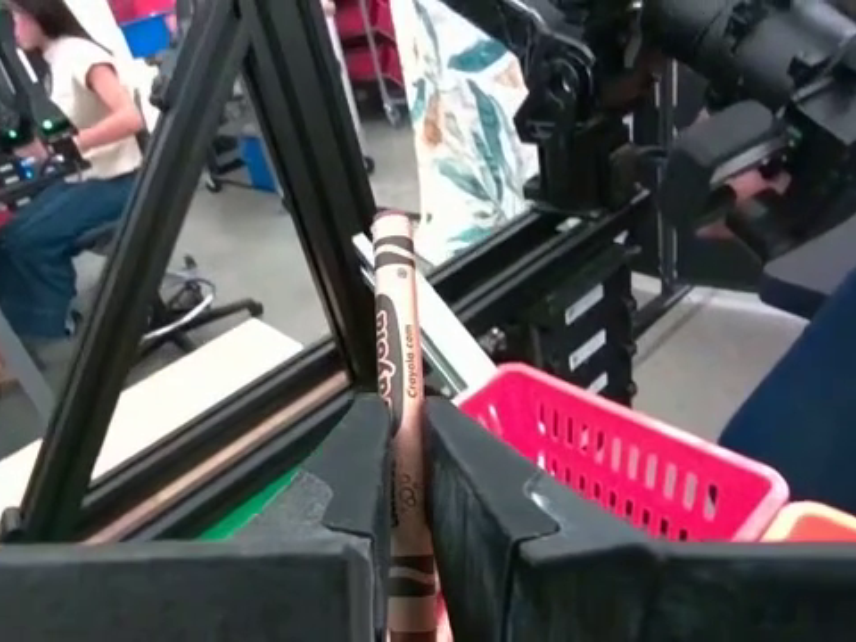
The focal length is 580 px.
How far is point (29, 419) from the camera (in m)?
1.667
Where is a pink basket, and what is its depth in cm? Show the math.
Pixel: (691, 491)
Edge pixels: (467, 399), (768, 524)
Size in the image = √((768 - 467)² + (524 - 399)²) = 326 px
Real size ≈ 11.2 cm
Distance from the camera = focal length × real size / size in the image = 580 × 11.2 / 326 = 19.9 cm
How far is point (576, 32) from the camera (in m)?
0.363
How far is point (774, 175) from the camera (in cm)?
29.0
